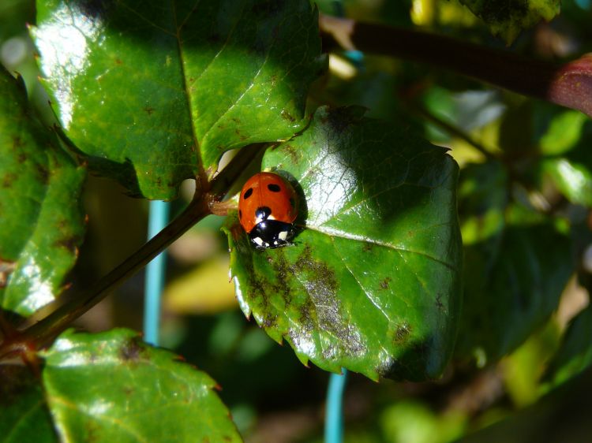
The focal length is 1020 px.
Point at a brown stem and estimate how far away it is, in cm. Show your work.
Location: (112, 277)
Endpoints: (0, 355), (207, 205)
Size in pixels = sqrt((207 - 0)^2 + (355 - 205)^2) = 256 px
Real size: about 2.4 cm
Depth = focal length * real size / size in pixels = 1020 * 2.4 / 256 = 9.6 cm
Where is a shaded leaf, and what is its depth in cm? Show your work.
Location: (361, 250)
Endpoints: (358, 108), (363, 373)
Size in pixels = sqrt((363 - 358)^2 + (373 - 108)^2) = 265 px
Real size: about 2.5 cm
Depth = focal length * real size / size in pixels = 1020 * 2.5 / 265 = 9.6 cm
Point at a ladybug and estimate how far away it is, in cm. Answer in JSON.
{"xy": [267, 210], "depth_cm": 9.9}
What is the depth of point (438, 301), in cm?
9.6
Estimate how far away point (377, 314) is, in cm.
9.6
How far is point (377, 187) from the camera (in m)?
0.098
